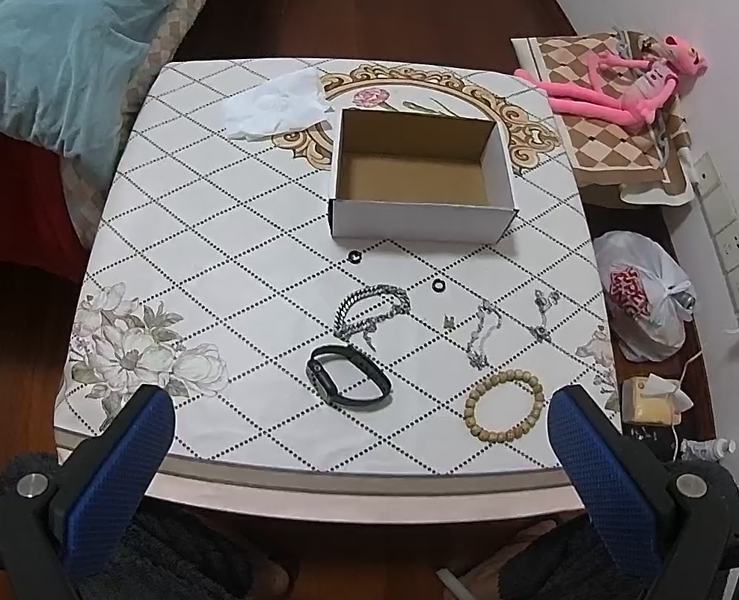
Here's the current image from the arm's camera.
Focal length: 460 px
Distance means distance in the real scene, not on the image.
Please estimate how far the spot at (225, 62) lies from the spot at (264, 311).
38.0 centimeters.
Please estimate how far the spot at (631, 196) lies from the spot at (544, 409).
64.9 centimeters.
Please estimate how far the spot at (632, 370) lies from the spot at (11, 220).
120.6 centimeters.
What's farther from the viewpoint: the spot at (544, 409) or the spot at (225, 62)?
The spot at (225, 62).
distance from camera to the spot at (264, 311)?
43.1 centimeters.
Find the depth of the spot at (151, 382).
39.4 centimeters.
